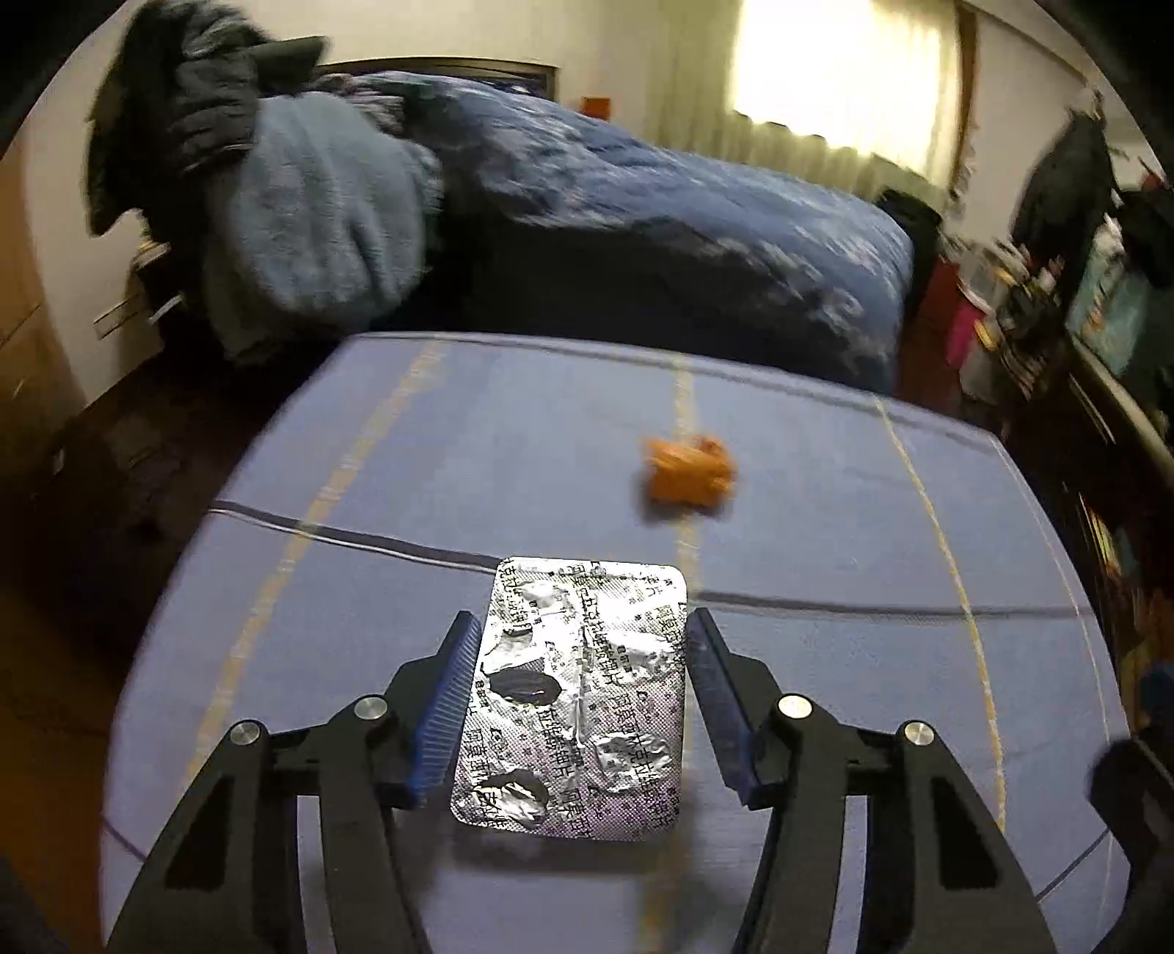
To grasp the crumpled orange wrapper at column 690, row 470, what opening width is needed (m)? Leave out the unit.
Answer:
0.026
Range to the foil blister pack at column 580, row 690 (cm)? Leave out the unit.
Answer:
11.0
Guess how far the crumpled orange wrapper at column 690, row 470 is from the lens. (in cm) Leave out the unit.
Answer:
18.6
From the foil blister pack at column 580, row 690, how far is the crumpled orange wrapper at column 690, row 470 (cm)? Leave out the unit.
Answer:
10.9
